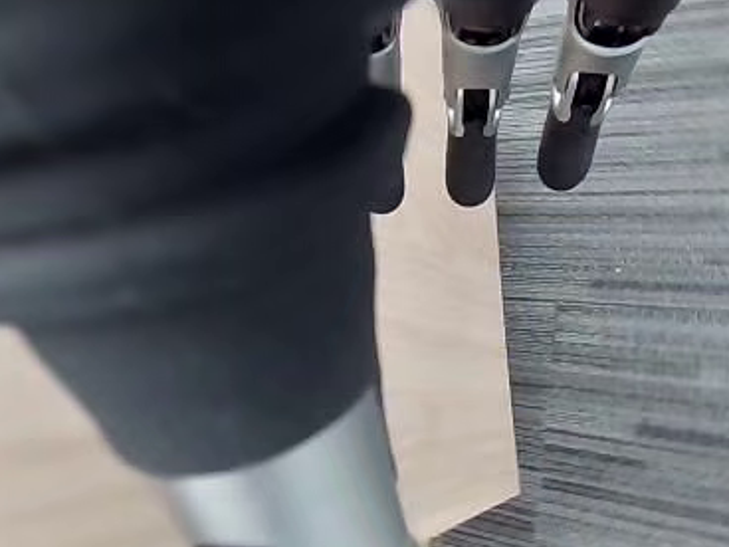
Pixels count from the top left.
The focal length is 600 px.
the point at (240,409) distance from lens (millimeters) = 53
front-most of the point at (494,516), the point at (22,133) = point at (22,133)
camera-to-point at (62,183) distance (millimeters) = 42
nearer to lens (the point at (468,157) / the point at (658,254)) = point at (468,157)
